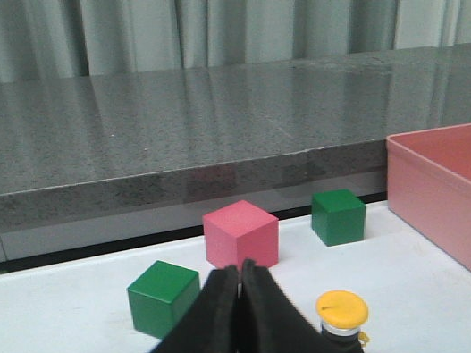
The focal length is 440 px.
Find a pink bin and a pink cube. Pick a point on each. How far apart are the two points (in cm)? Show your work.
Pink bin: pixel (455, 183), depth ≈ 45.2 cm
Pink cube: pixel (240, 231), depth ≈ 45.2 cm
Offset across the image ≈ 22.5 cm
Depth offset = 45.2 − 45.2 = 0.0 cm
Straight-line distance = √(offset across the image² + depth offset²) = √(22.5² + 0.0²) = 22.5 cm
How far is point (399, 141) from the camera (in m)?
0.561
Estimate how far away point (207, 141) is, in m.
0.594
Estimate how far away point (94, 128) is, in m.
0.670
